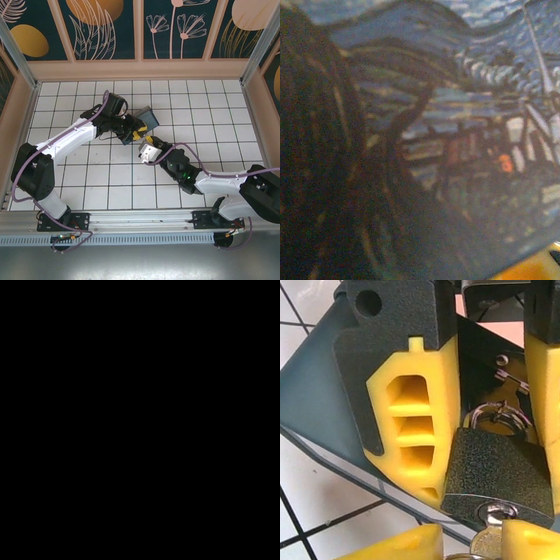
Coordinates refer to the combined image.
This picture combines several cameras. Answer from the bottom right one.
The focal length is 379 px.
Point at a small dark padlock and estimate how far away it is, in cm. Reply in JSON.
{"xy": [499, 473], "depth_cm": 10.6}
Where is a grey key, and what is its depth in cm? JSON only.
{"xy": [489, 535], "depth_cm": 10.0}
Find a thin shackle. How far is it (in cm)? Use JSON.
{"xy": [492, 416], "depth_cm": 12.7}
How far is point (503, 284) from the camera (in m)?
0.164
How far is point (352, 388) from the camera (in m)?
0.094
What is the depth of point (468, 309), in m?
0.185
